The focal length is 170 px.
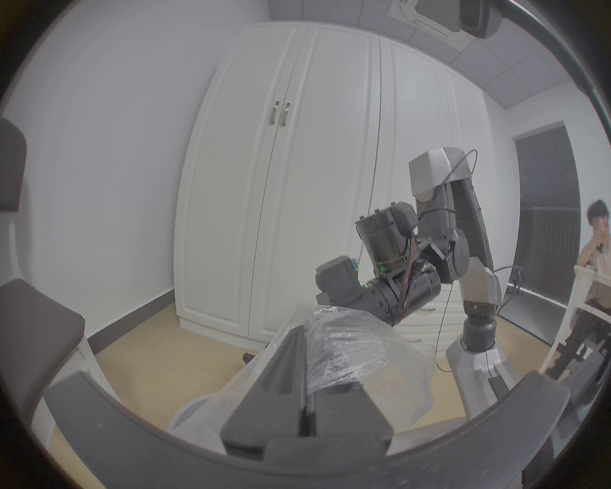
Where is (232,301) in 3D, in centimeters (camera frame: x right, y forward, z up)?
(-30.9, 65.3, -24.2)

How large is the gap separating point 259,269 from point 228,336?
0.397 m

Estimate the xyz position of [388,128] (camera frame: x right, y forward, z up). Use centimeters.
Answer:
(34.0, 54.0, 47.6)

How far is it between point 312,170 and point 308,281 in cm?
42.4

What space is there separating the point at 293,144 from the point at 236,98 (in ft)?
1.177

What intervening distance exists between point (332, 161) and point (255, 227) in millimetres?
382

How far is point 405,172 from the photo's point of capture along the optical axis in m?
0.564

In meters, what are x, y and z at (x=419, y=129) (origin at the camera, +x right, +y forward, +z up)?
(0.501, 0.529, 0.503)

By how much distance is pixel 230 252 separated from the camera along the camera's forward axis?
62.3 centimetres

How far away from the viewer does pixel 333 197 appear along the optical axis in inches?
23.25

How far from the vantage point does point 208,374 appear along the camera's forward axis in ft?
1.613

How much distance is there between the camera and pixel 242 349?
0.690 metres

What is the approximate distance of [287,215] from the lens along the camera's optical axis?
60.2 centimetres

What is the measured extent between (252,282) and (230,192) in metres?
0.366

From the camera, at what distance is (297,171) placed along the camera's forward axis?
57.9 centimetres

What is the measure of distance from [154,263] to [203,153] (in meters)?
0.643

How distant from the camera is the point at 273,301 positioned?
0.649 metres

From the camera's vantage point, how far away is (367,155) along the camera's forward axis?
0.562m

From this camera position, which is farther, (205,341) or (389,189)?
(205,341)

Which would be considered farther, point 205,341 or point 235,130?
point 205,341

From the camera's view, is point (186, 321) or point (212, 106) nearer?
point (212, 106)
